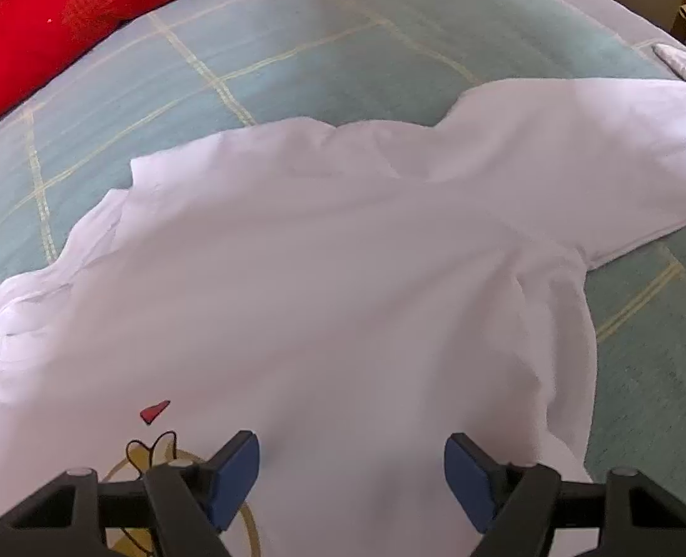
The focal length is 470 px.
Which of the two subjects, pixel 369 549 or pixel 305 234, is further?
pixel 305 234

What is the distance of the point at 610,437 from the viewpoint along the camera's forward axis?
176 millimetres

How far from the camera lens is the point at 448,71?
0.304 meters

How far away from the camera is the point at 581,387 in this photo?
18.3 cm

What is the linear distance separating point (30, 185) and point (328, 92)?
231 millimetres

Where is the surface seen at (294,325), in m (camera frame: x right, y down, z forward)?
(-0.022, 0.021, 0.213)

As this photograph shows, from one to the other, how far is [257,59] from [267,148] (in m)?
0.108

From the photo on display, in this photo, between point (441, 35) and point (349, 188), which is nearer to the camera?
point (349, 188)

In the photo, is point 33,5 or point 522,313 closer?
point 522,313

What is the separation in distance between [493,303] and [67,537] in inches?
7.34

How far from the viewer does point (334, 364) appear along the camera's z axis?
19.7 cm

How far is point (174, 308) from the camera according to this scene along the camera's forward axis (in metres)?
0.224

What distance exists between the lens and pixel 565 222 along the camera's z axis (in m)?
0.233

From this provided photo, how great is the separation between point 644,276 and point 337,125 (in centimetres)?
20.0

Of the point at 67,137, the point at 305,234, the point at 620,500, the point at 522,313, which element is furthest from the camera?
the point at 67,137

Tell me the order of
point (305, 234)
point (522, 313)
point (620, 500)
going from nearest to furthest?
point (620, 500) < point (522, 313) < point (305, 234)

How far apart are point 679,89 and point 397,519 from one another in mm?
399

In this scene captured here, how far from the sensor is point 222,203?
254mm

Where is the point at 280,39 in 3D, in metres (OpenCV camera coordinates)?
(-0.051, -0.195, 0.340)

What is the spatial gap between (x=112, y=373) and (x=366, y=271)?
0.137 meters

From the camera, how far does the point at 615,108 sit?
28.2 cm

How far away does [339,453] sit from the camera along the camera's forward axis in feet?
0.575

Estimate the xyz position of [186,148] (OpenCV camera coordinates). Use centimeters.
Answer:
(-10.0, -8.5, 27.9)
